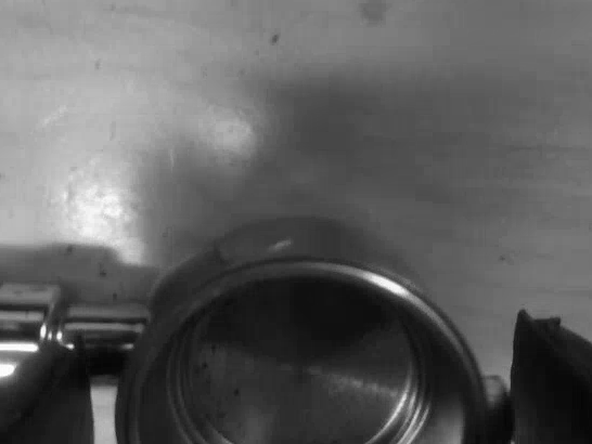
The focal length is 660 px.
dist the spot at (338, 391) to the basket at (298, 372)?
About 0.3 in.
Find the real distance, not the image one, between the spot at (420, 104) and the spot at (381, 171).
I'd say 0.6 in.
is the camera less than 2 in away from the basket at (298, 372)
no
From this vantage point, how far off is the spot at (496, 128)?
It's roughly 5.1 in from the lens.
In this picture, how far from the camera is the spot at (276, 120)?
I'd say 5.2 in.
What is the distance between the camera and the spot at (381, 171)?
Somewhere near 5.2 in.
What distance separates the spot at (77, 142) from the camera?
I'd say 5.3 in.
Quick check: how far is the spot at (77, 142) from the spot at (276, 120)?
It comes to 1.6 in.
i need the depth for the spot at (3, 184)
Somewhere near 5.5 in.
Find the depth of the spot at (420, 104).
I'd say 5.1 in.
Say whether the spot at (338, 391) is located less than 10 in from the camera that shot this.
yes
